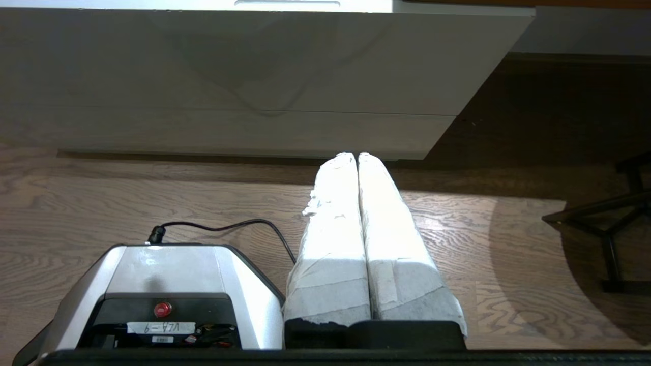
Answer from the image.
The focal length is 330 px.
Relative to the camera, pixel column 140, row 39 sits at a depth of 43 cm.
Measured in 3D, the distance from pixel column 487, row 117 to pixel column 140, row 39 is 89 cm.
Relative to the camera, pixel column 247, row 182 sits at a depth of 93 cm.
The distance separating pixel column 247, row 182 and pixel column 200, row 167 is roughly 14 cm.
Between pixel column 24, row 113 and pixel column 200, row 167, the one that comes first in depth is pixel column 24, row 113.
